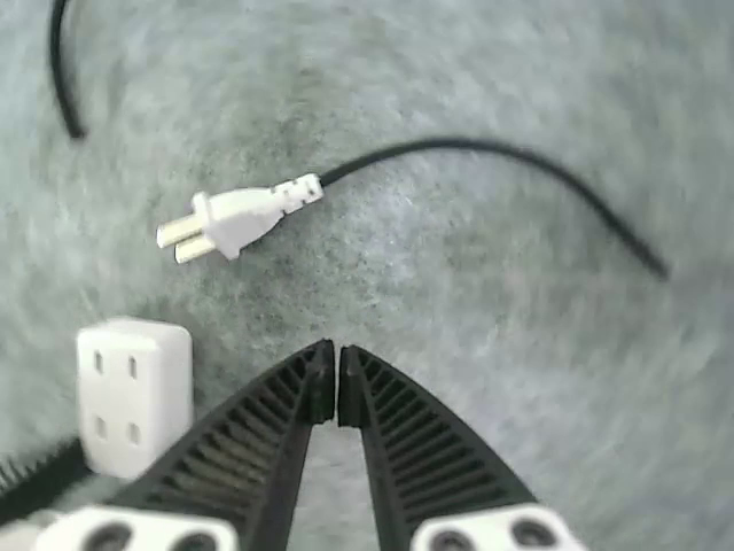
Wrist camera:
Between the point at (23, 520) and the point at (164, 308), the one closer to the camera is the point at (23, 520).
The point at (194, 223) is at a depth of 0.176 m.
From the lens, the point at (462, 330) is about 0.176 m away.
